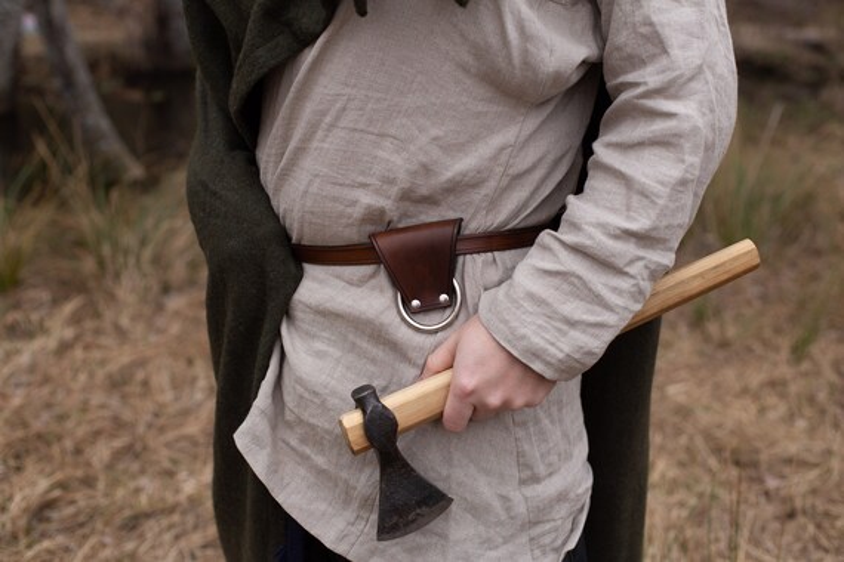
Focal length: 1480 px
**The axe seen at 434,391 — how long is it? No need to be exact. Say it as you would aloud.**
forty-five centimetres

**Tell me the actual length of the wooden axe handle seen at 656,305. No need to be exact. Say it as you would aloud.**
forty-eight centimetres

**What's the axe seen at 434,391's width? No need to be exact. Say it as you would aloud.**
fourteen centimetres

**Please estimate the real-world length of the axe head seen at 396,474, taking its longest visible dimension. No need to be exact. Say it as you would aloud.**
sixteen centimetres

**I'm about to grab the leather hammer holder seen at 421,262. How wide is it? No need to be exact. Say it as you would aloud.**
nine centimetres

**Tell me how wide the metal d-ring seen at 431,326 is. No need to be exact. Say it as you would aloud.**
six centimetres

